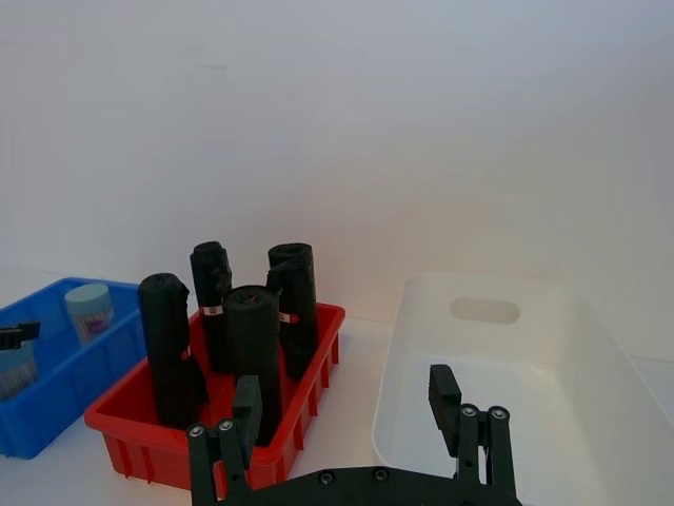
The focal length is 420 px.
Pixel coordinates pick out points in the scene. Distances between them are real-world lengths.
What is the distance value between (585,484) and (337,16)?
54.0 centimetres

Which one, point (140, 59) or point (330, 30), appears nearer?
point (330, 30)

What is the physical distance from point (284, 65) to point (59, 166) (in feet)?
1.41

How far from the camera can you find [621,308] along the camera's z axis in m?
0.52

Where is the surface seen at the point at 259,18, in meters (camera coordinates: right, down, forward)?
(-0.094, -0.291, 0.510)

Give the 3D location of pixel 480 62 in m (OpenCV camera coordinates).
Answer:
(0.163, -0.214, 0.461)

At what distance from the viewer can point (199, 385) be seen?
1.408 feet

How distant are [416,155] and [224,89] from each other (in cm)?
27.1

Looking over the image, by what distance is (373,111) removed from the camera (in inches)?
20.18

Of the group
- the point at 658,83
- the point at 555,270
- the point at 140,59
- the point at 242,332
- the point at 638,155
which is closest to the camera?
the point at 242,332

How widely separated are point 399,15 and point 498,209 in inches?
10.07

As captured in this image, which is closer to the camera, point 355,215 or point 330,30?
point 330,30

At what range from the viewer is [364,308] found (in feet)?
2.04

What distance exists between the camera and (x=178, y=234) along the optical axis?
664 mm

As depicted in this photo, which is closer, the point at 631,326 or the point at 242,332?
the point at 242,332

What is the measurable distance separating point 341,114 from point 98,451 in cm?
45.7

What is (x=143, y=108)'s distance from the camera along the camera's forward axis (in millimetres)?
598

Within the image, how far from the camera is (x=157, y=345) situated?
0.38 m

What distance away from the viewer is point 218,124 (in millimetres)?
577

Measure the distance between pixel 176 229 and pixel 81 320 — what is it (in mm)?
200

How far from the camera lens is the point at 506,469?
0.13m

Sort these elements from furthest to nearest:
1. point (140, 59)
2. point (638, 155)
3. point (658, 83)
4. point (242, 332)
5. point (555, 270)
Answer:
point (140, 59) > point (555, 270) > point (638, 155) > point (658, 83) > point (242, 332)

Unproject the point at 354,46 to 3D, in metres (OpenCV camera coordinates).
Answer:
(0.022, -0.246, 0.491)
